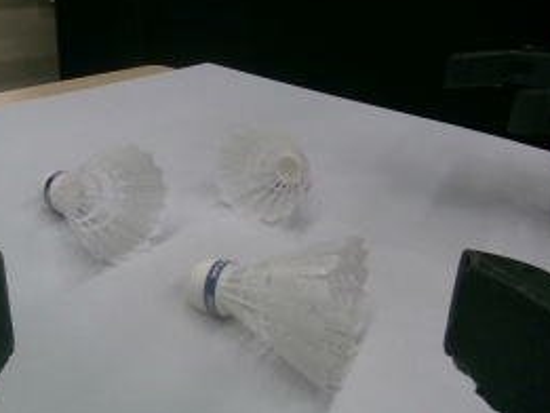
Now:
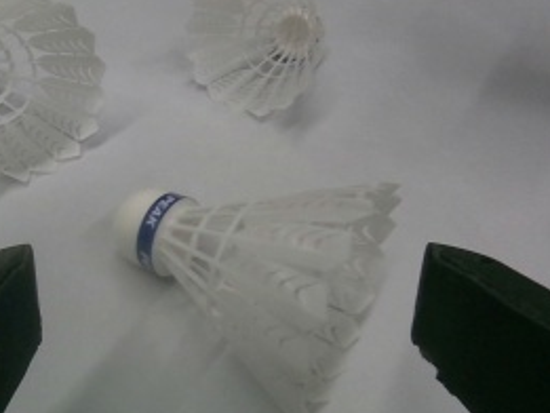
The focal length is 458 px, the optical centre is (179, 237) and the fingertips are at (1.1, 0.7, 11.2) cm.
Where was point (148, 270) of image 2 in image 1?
[211, 311]
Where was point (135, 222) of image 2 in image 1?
[202, 277]
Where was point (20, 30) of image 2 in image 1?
[111, 169]
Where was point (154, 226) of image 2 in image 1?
[216, 277]
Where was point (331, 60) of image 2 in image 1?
[317, 185]
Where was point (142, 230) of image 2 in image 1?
[207, 281]
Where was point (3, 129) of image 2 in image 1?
[95, 232]
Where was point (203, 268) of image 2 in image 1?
[252, 296]
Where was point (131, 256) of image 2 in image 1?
[199, 302]
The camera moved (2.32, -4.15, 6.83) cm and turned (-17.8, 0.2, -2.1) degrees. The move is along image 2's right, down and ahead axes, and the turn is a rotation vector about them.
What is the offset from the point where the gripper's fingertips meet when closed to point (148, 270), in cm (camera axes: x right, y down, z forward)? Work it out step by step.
Match in image 1: (211, 311)
Lens distortion: small
Without the rotation = (211, 311) rotated by (17.8, -0.2, 2.1) degrees = (209, 169)
Shift in y = 169 − 270 = -101 px
Pixels from centre = 169 − 237 = -68 px
Depth = (focal length × move down − pixels from centre × move ahead) / shift = (458 × (-4.15) − (-68) × 6.83) / (-101) = (-1900.7 − (-464.44)) / (-101) = -1436.26 / (-101) = 14.2 cm
Right of the camera = (x − centre x) × depth / focal length = (148 − 179) × 14.2 / 458 = -1.0 cm
Down from the camera = (y − centre y) × depth / focal length = (270 − 237) × 14.2 / 458 = 1.0 cm
From the fingertips = (right, down, depth) − fingertips = (-1.0, 1.0, 14.2) − (1.1, 0.7, 11.2) = (-2.1, 0.3, 3.0) cm
Between the fingers? no
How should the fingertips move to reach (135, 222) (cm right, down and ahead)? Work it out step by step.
Match in image 1: (202, 277)
Lens distortion: small
Without the rotation = (202, 277) rotated by (17.8, -0.2, 2.1) degrees = (202, 134)
Shift in y = 134 − 222 = -88 px
Pixels from centre = 134 − 237 = -103 px
Depth = (focal length × move down − pixels from centre × move ahead) / shift = (458 × (-4.15) − (-103) × 6.83) / (-88) = (-1900.7 − (-703.49)) / (-88) = -1197.21 / (-88) = 13.6 cm
Right of the camera = (x − centre x) × depth / focal length = (135 − 179) × 13.6 / 458 = -1.3 cm
Down from the camera = (y − centre y) × depth / focal length = (222 − 237) × 13.6 / 458 = -0.4 cm
From the fingertips = (right, down, depth) − fingertips = (-1.3, -0.4, 13.6) − (1.1, 0.7, 11.2) = (-2.4, -1.1, 2.4) cm
Between the fingers? no
